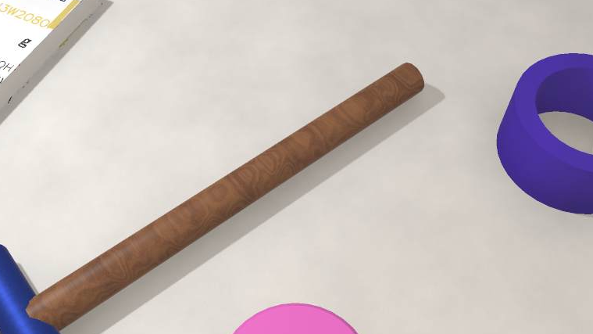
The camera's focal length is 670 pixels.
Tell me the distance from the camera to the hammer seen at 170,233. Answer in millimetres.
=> 412
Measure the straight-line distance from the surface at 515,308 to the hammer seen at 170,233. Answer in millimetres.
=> 217
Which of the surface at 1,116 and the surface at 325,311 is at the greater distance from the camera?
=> surface at 1,116
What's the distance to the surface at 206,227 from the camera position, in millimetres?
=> 423
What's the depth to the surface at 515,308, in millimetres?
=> 411
